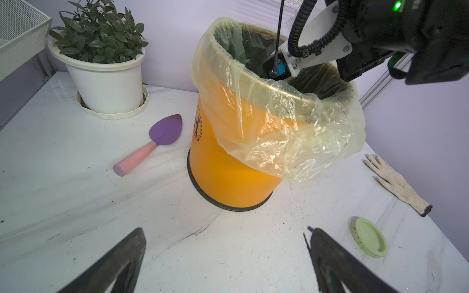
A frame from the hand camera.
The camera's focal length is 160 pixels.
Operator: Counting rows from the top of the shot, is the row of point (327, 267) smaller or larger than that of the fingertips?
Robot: larger
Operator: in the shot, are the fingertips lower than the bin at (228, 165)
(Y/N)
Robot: Y
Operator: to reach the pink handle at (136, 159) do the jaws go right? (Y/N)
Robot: N
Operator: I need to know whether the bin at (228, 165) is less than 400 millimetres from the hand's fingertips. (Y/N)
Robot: Y
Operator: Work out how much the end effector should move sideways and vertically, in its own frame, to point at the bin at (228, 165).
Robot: left by 4 millimetres, down by 58 millimetres
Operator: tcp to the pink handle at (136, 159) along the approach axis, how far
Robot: 226 millimetres
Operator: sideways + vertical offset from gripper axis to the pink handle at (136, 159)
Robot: left by 193 millimetres, down by 90 millimetres
